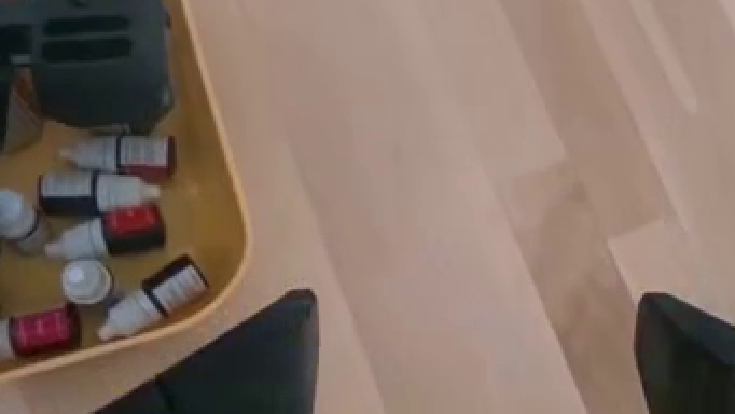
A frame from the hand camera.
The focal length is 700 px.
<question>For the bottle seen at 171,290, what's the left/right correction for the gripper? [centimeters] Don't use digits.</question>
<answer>Left twelve centimetres.</answer>
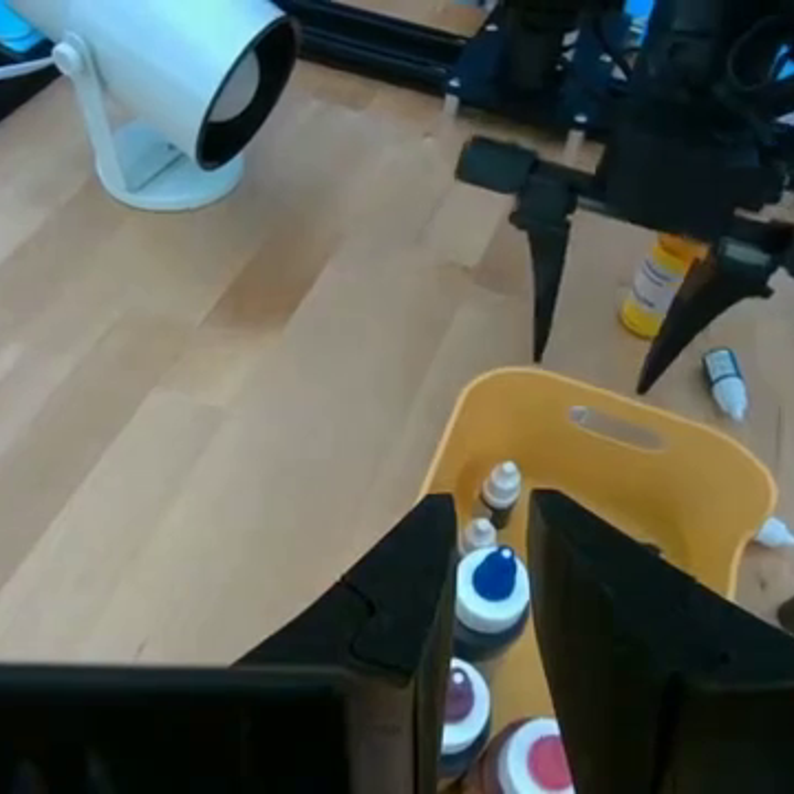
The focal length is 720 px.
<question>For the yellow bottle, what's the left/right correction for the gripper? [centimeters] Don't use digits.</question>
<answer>Right fourteen centimetres.</answer>
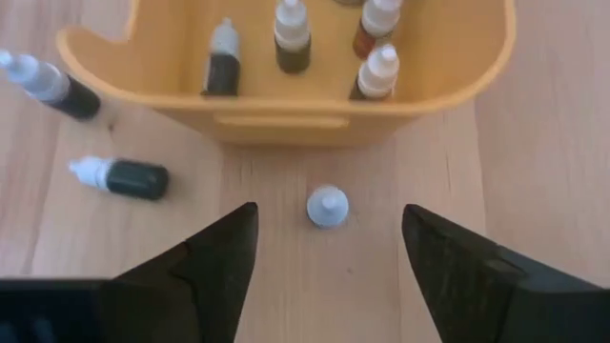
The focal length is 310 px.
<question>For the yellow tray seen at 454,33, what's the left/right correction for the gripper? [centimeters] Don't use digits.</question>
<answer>Right five centimetres.</answer>
